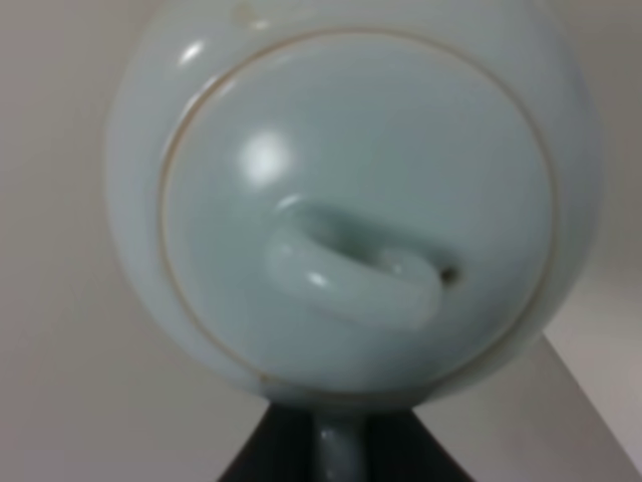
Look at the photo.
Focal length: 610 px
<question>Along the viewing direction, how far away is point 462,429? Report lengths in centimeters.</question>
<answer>Roughly 29.0 cm</answer>
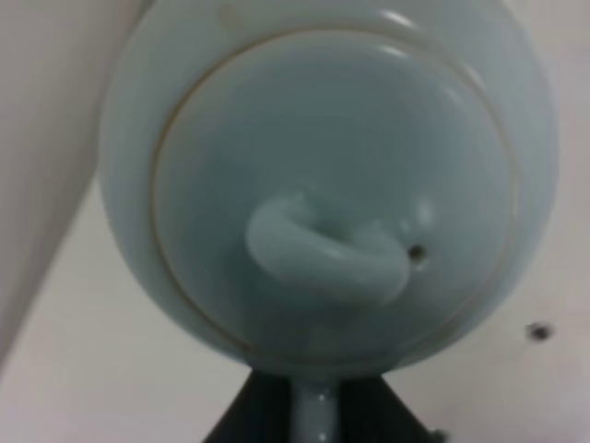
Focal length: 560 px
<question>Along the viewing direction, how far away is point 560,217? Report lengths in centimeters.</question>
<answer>Roughly 27.9 cm</answer>
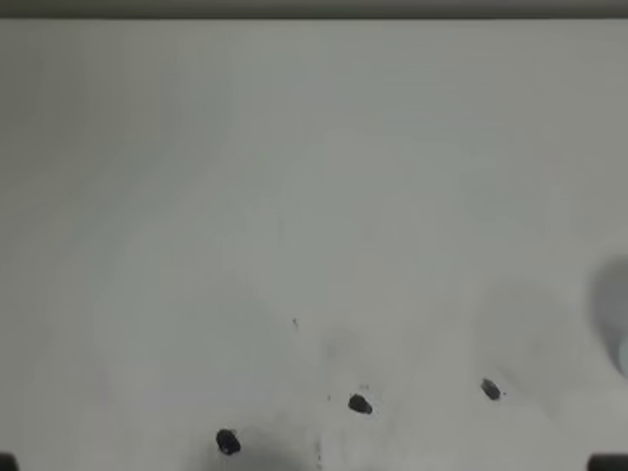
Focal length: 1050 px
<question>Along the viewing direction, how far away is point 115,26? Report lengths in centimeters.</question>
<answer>Roughly 50.7 cm</answer>
